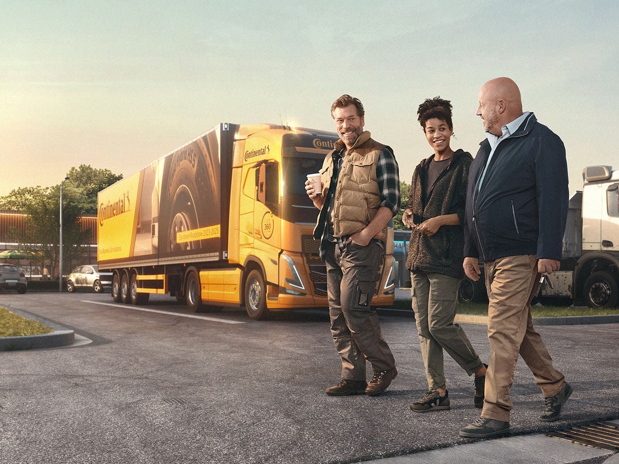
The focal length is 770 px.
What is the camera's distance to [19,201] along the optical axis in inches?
2306

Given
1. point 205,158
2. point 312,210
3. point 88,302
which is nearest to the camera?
point 312,210

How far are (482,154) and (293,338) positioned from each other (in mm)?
6210

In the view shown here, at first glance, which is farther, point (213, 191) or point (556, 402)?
point (213, 191)

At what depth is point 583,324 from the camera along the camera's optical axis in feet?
41.0

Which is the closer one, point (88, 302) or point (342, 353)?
point (342, 353)

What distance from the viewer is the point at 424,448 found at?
4.11m

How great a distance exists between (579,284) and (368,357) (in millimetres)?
12479

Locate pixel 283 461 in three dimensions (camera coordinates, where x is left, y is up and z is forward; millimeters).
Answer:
(125, -1155, 3959)

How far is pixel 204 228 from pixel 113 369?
8038mm

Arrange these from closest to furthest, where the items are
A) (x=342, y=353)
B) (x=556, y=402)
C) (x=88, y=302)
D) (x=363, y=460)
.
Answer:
(x=363, y=460), (x=556, y=402), (x=342, y=353), (x=88, y=302)

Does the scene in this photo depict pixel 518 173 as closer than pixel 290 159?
Yes

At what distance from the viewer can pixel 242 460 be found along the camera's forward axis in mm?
4016

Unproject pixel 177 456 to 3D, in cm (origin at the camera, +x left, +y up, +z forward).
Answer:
(67, -116, 414)

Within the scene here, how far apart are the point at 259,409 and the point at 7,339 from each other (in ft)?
17.0

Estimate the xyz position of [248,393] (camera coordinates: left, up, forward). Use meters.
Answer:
(0.45, -1.23, 5.99)

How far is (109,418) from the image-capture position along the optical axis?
17.1 ft

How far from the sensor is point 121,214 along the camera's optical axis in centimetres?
2325

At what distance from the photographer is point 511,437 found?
4318 millimetres

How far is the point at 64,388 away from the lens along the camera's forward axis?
6470 millimetres

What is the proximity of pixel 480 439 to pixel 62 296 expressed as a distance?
2886 centimetres

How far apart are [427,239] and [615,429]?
1616 mm

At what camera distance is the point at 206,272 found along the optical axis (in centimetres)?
1627
